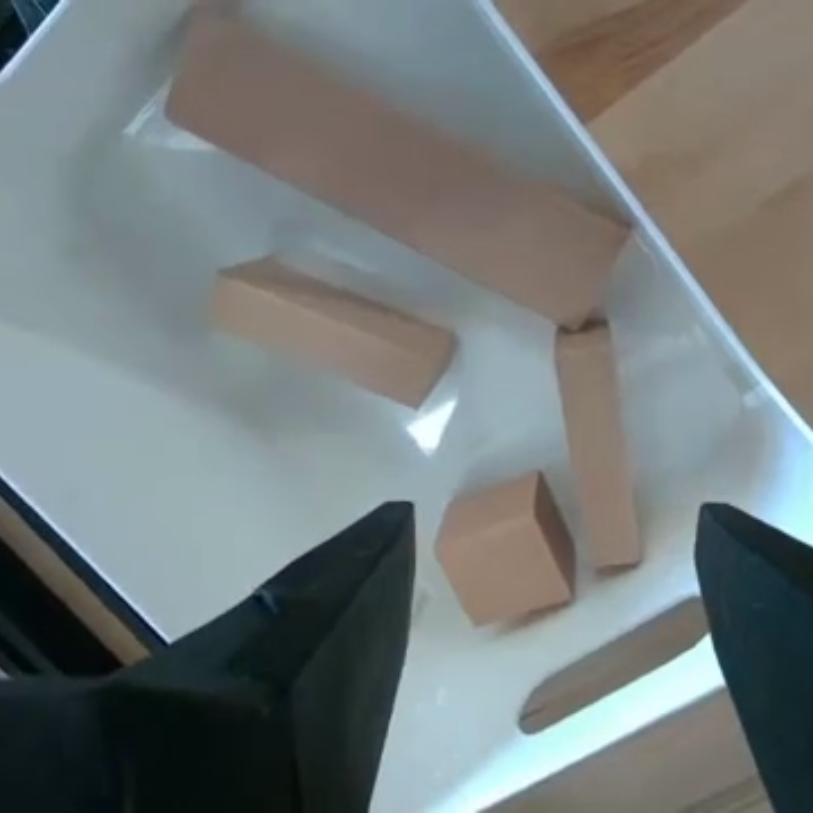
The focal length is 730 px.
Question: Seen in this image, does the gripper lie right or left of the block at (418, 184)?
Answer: Right.

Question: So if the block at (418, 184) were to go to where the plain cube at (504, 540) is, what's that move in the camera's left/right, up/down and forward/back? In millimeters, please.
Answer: 23 millimeters right / 96 millimeters down / 6 millimeters forward.

